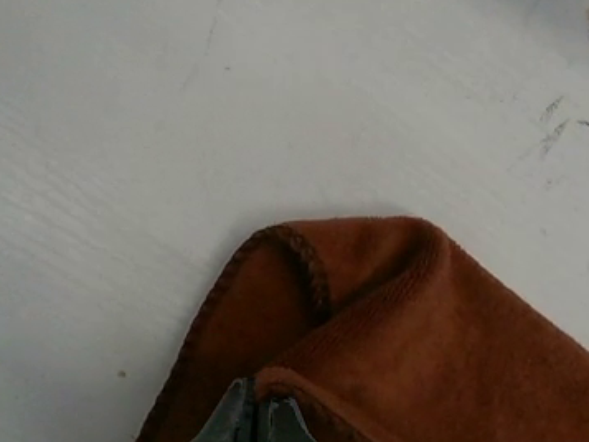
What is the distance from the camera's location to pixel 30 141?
18.4 cm

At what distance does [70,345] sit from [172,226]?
0.045 metres

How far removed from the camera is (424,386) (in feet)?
0.651

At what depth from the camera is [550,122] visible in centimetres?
23.4

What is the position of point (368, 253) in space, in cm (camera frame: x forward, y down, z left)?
(19.9, 1.0, -2.3)

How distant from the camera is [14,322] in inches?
6.88

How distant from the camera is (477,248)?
0.218 meters

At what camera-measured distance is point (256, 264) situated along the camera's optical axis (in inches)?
7.56

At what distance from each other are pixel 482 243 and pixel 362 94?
0.064 meters

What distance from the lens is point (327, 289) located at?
0.192m

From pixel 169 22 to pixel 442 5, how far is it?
9.5 centimetres

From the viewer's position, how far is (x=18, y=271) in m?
0.177

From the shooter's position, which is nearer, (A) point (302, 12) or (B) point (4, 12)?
(B) point (4, 12)

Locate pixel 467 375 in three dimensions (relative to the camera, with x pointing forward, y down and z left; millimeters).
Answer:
(204, 50, -56)

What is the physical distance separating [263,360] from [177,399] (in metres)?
0.027

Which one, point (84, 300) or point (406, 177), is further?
point (406, 177)

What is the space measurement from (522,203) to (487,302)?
4.0cm

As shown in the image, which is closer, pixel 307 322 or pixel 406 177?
pixel 307 322

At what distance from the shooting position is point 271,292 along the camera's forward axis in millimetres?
192

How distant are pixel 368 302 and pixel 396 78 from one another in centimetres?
7.7

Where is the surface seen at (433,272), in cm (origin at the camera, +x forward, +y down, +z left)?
(20.0, 1.6, -4.3)
